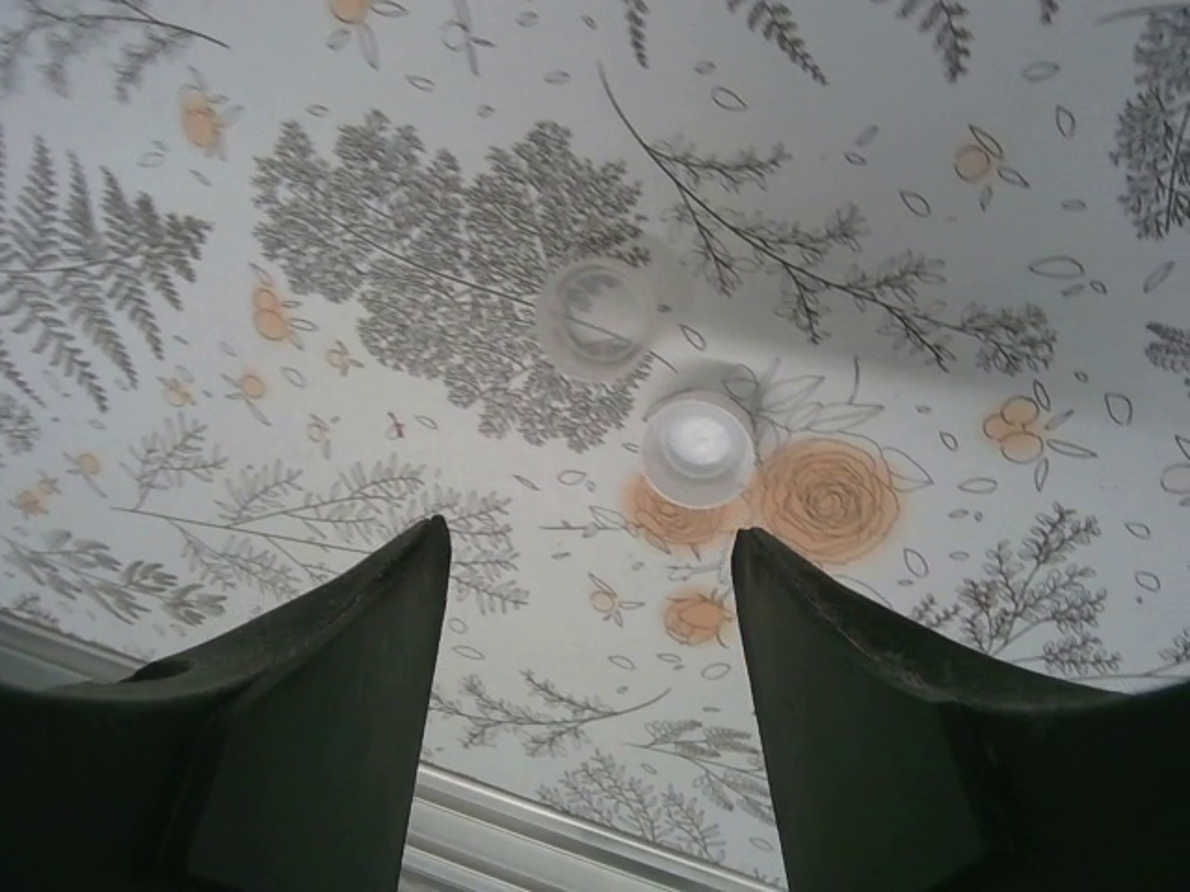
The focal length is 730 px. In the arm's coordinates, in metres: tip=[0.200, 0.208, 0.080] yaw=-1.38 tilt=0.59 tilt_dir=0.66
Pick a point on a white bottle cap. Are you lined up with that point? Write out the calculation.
White bottle cap: at (696, 450)
Going straight down, the gripper lands at: (656, 440)
Gap right in the image ~ 0.011 m
Gap up in the image ~ -0.002 m
Image right, in the arm's axes = (cos(yaw), sin(yaw)) = (cos(-1.38), sin(-1.38)) = (0.190, -0.982)
Image up, in the arm's axes = (-sin(yaw), cos(yaw)) = (0.982, 0.190)
Move = gap right * image right + gap up * image up = 0.011 * (0.190, -0.982) + (-0.002) * (0.982, 0.190) = (0.000, -0.011) m
Goal = tip + move = (0.200, 0.208) + (0.000, -0.011) = (0.200, 0.197) m
Length of the move = sqrt(0.000**2 + (-0.011)**2) = 0.011 m
Lined up (within 0.02 m)? 0.011 < 0.02, so yes
